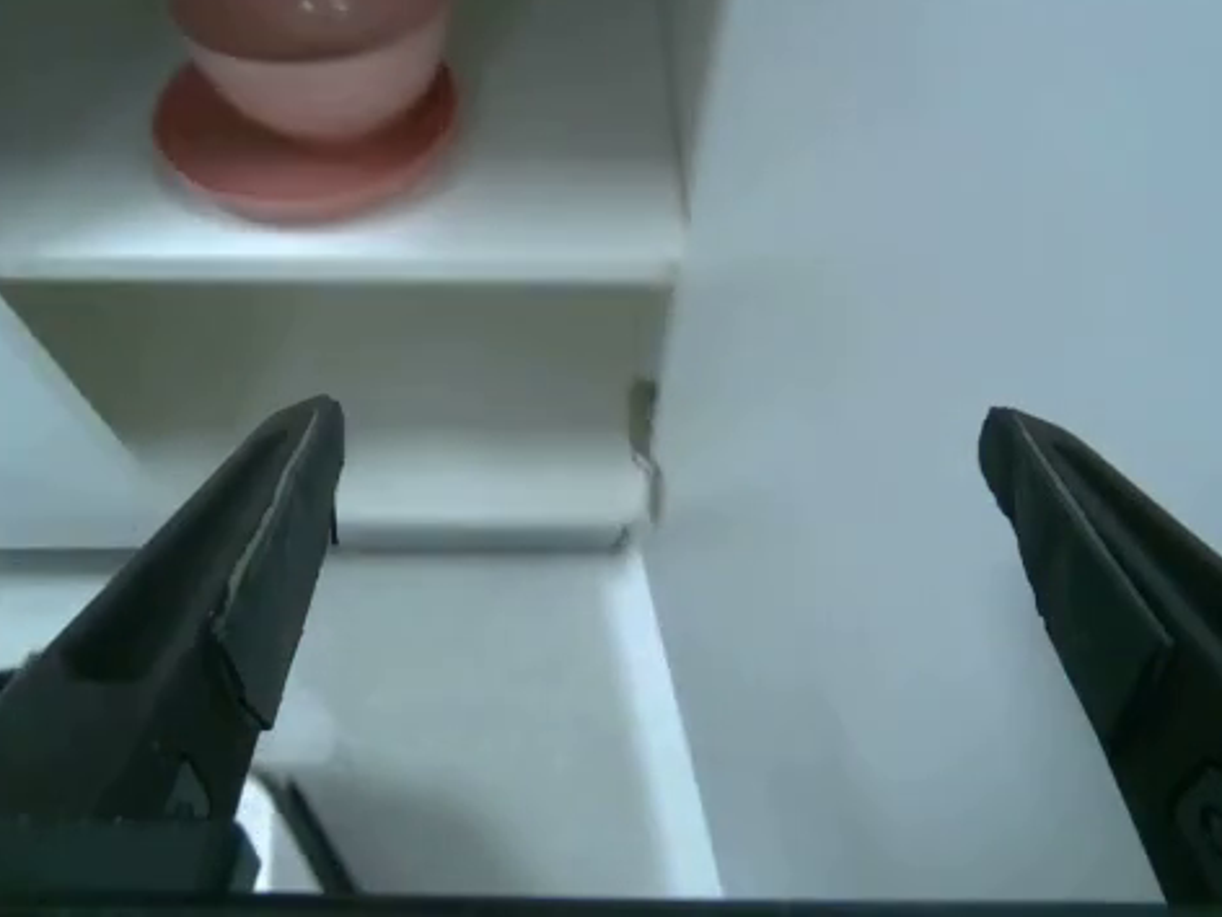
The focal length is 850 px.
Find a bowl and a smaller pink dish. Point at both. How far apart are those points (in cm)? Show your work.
Bowl: pixel (288, 40), depth ~ 51.1 cm
Smaller pink dish: pixel (283, 180), depth ~ 46.4 cm
Gap across the image ~ 10.2 cm
Depth gap = 51.1 - 46.4 = 4.7 cm
Total distance = sqrt(gap across the image**2 + depth gap**2) = sqrt(10.2**2 + 4.7**2) = 11.2 cm
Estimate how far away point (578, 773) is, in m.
0.72
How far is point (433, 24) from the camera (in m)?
0.45
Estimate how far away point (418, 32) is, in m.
0.44
